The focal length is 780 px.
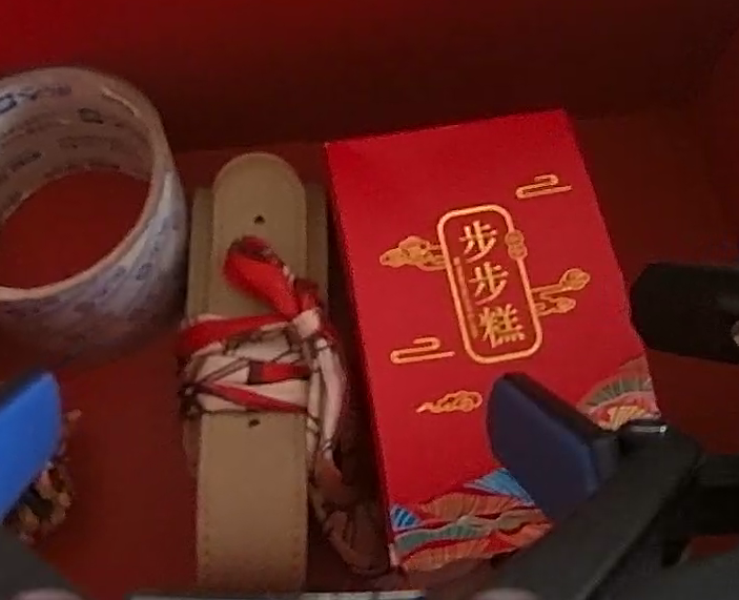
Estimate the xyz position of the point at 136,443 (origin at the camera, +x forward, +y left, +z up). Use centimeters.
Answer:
(23.0, 7.0, -4.5)

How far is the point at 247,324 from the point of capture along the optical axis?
0.219 meters

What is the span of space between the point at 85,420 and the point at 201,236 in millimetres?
68

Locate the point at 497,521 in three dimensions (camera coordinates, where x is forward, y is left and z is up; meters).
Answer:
(0.193, -0.033, -0.057)

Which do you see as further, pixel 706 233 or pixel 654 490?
pixel 706 233

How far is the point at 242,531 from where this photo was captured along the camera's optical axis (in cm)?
19.7

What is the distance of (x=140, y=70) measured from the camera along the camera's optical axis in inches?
8.94

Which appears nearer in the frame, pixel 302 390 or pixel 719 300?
pixel 719 300

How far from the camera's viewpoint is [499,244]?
221 millimetres

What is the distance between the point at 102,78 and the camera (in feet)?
0.716

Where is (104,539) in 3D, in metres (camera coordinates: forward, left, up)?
(0.219, 0.077, -0.074)

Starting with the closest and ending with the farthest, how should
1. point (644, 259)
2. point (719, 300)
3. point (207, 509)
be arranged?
point (719, 300) < point (207, 509) < point (644, 259)

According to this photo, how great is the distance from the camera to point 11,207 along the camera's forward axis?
25.9 cm

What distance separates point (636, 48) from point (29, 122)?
208mm

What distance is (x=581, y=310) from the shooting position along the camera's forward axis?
0.214 m

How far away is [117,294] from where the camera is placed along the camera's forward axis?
207 millimetres

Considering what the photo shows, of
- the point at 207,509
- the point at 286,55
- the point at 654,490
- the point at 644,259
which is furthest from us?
the point at 644,259

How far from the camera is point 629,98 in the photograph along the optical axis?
0.912 ft

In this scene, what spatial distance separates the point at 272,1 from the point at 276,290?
81 mm

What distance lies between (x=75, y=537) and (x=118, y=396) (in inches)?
1.84

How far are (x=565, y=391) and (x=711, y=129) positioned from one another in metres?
0.140

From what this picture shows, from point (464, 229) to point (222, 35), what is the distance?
3.57 inches

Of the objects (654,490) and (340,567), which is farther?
(340,567)
